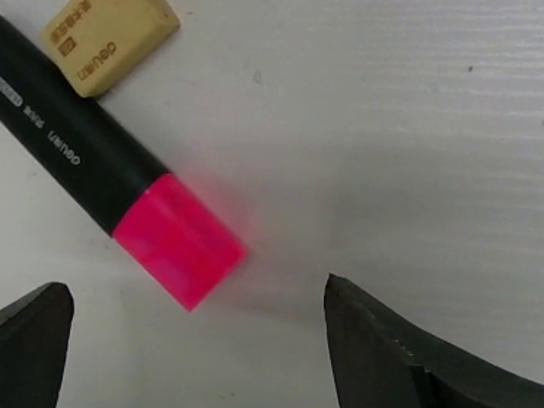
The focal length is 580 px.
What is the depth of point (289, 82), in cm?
15.1
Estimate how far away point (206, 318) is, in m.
0.182
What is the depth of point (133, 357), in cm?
19.7
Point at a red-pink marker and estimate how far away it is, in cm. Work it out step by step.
Position in the image: (105, 169)
Endpoints: (63, 184), (120, 127)
Span in the image = √((120 − 63)² + (184 − 127)²) = 81 px
Actual span ≈ 2.4 cm
Distance = focal length × actual span ÷ span in the image = 580 × 2.4 ÷ 81 = 17.2 cm
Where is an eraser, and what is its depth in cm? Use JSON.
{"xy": [118, 18], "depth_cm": 14.8}
